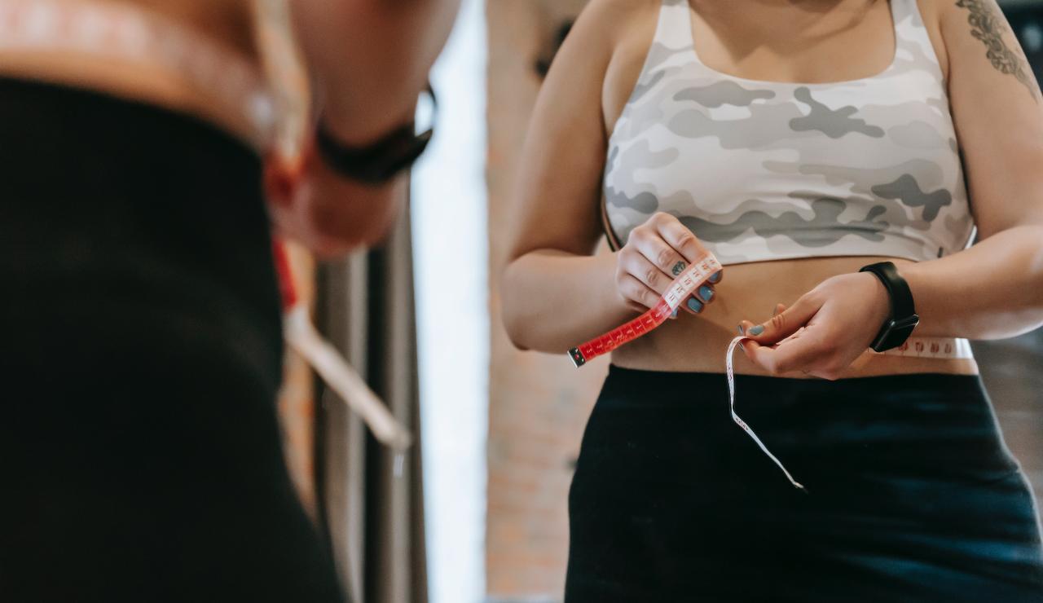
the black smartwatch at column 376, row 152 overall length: 63 millimetres
